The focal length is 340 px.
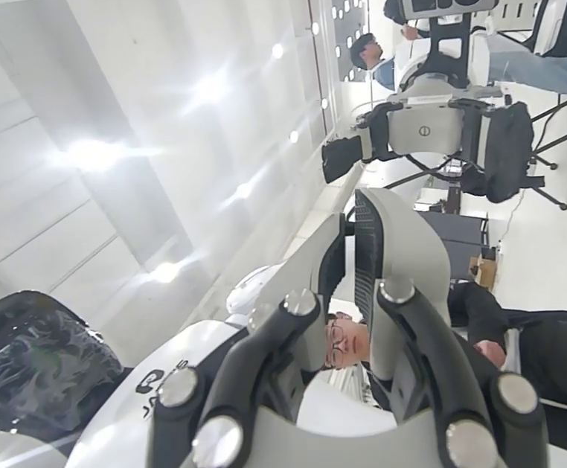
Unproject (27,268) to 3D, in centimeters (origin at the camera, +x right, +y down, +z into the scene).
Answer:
(-240.1, 30.6, 382.5)

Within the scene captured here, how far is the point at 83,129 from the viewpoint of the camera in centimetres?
378.3

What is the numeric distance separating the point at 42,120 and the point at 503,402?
14.041 ft

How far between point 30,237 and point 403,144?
4283 mm

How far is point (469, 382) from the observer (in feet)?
0.21

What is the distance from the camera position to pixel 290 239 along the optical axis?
20.325 ft

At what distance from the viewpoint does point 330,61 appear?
19.492 feet

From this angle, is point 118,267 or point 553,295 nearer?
point 553,295

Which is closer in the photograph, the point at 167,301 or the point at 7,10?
the point at 7,10

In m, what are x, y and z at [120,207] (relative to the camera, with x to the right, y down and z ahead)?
(-1.768, -0.332, 4.180)

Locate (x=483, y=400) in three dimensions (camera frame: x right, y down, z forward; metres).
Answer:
(0.039, 0.033, 0.061)

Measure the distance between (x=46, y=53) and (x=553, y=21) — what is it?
429.7cm

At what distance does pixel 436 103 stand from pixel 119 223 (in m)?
4.41

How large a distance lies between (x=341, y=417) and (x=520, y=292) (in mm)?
3448

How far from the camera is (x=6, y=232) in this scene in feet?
11.92

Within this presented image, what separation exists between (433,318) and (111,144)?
14.599 feet

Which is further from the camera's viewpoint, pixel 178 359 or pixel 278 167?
pixel 278 167

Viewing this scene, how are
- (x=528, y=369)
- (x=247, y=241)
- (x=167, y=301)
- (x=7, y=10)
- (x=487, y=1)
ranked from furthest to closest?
(x=247, y=241)
(x=167, y=301)
(x=7, y=10)
(x=528, y=369)
(x=487, y=1)

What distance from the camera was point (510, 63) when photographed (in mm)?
1877

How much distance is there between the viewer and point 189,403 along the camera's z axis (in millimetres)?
76

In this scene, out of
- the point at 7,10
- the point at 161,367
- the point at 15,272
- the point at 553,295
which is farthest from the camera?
the point at 15,272

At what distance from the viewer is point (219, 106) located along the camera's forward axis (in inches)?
182.32

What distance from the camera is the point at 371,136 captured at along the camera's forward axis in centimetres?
24.7
